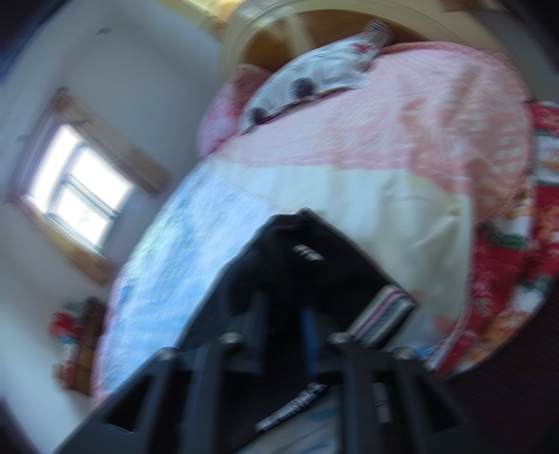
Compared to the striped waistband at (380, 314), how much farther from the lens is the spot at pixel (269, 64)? Approximately 78.5 cm
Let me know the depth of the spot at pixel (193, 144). Approximately 202.9 cm
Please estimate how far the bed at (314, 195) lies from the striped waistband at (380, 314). Approximately 13.0 cm
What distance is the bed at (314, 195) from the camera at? Approximately 19.7 cm
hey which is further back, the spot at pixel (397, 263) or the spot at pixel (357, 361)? The spot at pixel (397, 263)
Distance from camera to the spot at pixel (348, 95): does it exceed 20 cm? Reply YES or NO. YES
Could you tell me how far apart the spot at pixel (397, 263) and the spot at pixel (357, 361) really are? Approximately 5.7 cm
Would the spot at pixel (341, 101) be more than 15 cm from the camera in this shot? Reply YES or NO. YES
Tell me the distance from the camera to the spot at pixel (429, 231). Approximately 9.3 cm
